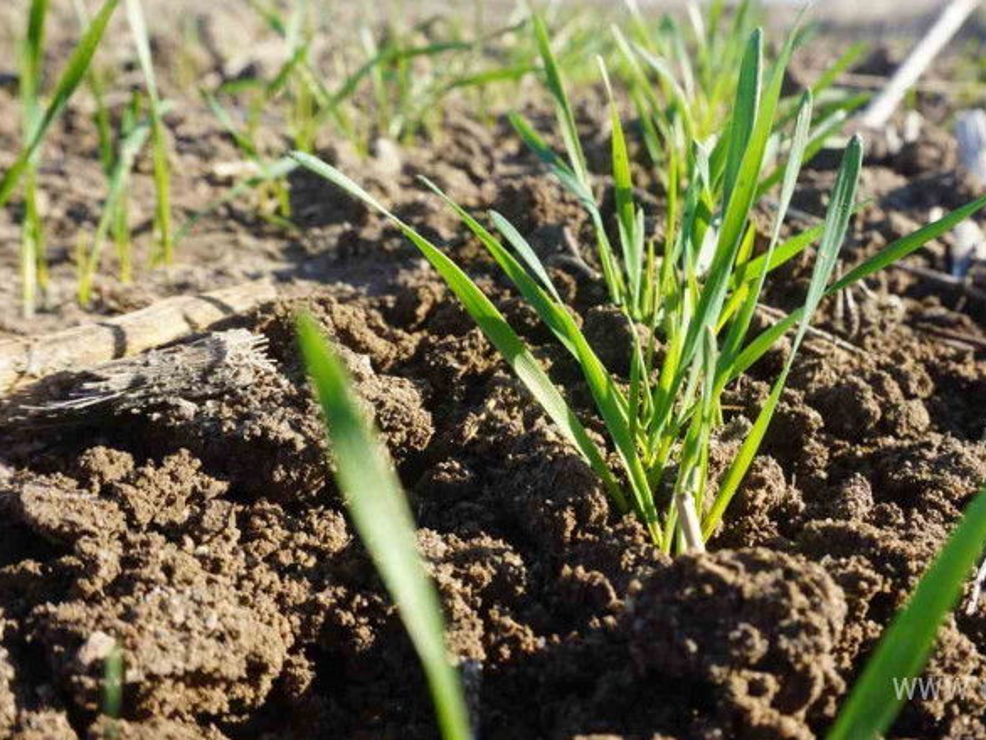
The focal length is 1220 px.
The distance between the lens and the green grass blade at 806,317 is 276 mm.
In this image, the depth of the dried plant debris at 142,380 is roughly 327 mm.
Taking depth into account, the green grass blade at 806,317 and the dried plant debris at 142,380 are 178 mm apart.
